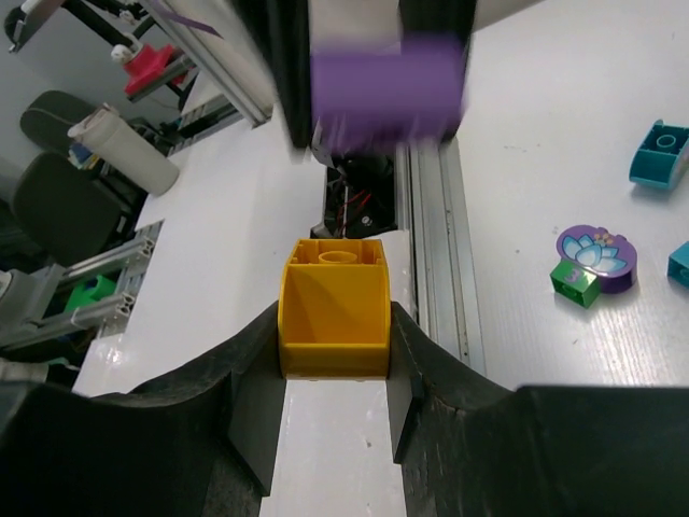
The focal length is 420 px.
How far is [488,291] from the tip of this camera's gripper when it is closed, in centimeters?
29.9

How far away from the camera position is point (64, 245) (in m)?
1.562

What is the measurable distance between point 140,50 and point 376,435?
4.404 feet

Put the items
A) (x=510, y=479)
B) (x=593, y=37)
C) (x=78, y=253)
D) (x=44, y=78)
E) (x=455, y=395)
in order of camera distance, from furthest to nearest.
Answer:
(x=44, y=78), (x=78, y=253), (x=593, y=37), (x=455, y=395), (x=510, y=479)

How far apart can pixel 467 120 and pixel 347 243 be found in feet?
1.505

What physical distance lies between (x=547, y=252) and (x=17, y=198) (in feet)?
5.696

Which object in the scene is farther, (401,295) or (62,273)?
(62,273)

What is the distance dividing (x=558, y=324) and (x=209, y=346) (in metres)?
0.434

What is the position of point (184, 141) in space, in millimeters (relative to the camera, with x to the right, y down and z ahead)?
(-398, -268, 988)

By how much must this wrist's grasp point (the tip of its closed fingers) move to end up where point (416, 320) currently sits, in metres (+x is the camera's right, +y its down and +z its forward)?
(0.071, 0.049, 0.294)

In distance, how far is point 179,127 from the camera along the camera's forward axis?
1046 mm

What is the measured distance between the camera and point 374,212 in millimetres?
535

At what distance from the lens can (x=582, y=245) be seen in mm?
357

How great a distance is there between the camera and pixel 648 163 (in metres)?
0.360

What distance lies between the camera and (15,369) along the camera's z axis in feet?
2.806

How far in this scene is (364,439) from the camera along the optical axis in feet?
1.298

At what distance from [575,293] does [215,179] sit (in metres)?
0.666

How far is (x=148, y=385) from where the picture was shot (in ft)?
0.246

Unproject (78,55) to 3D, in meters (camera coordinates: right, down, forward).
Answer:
(-1.355, -0.981, 2.049)

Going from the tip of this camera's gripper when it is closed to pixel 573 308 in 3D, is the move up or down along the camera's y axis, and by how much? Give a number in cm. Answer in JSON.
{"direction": "down", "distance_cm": 2.7}

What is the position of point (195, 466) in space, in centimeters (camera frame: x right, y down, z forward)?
(-2.3, 3.1, 6.1)

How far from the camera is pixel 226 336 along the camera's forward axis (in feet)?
1.862

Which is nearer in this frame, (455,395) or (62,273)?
(455,395)

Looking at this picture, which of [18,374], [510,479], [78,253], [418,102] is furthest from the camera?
[78,253]

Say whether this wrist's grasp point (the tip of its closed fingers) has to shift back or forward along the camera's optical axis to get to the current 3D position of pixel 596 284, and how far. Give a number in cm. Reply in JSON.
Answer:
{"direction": "forward", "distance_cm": 19.6}

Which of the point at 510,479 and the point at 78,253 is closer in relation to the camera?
the point at 510,479

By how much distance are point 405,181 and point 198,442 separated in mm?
512
